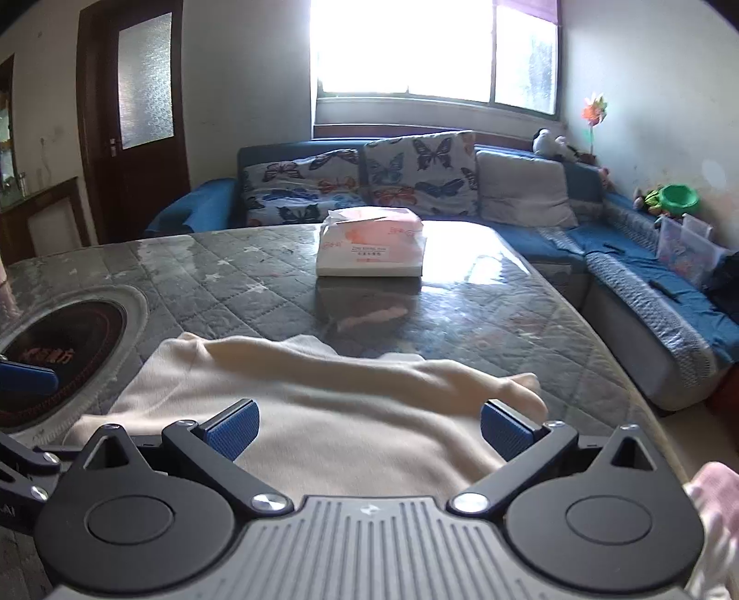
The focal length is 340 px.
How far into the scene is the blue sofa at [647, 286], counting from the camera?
107.2 centimetres
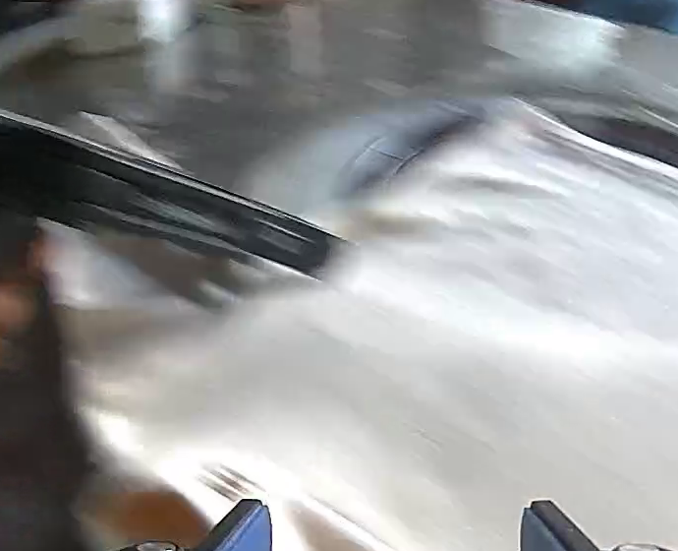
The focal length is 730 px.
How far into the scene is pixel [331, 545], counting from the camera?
18.8 centimetres
